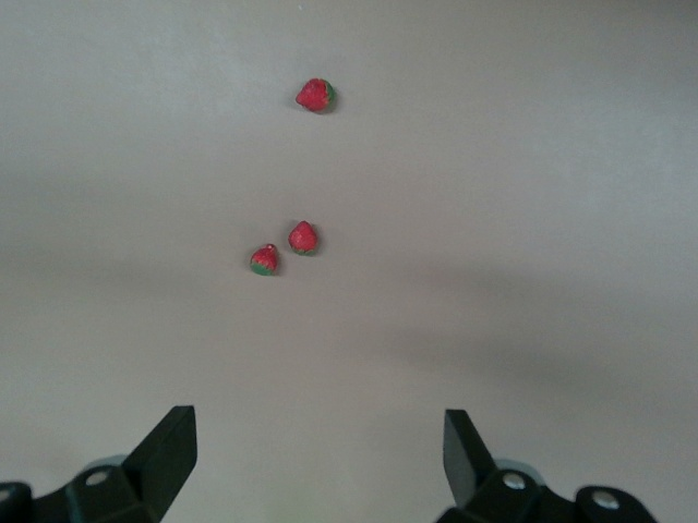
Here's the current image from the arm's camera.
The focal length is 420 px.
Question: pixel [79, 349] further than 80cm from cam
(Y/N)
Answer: N

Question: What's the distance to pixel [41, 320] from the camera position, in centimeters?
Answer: 53.3cm

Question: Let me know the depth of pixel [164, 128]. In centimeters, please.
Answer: 46.8cm

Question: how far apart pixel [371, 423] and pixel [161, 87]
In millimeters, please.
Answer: 474mm

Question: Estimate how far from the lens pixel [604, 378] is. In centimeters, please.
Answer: 52.3cm

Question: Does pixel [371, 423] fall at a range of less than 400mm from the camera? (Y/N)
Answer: N

